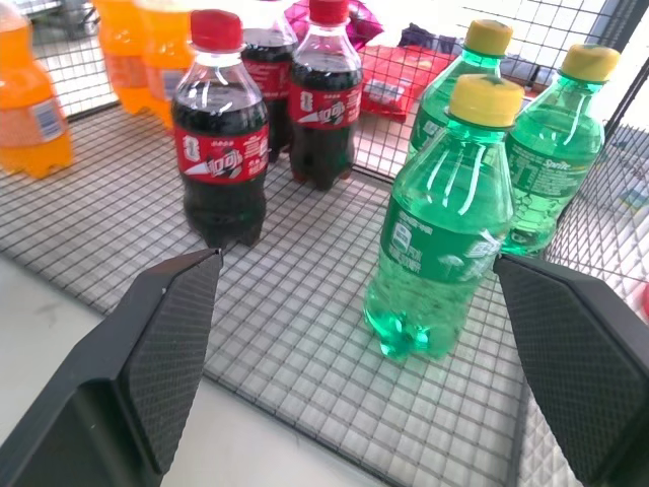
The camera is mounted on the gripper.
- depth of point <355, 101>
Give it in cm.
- Relative to the camera, point <355, 101> sits at a depth of 32.3 cm.
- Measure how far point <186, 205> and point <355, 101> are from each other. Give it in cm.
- The segment joining point <186, 205> and point <355, 101> has a length of 15.7 cm.
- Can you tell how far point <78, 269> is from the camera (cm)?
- The z-distance from the camera to point <78, 269> is 28.4 cm.
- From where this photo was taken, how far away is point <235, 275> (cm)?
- The camera is separated from point <235, 275> by 29.5 cm.
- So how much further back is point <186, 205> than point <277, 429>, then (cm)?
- Point <186, 205> is farther from the camera than point <277, 429> by 6.4 cm.
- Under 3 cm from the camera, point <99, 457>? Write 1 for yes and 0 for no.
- 0
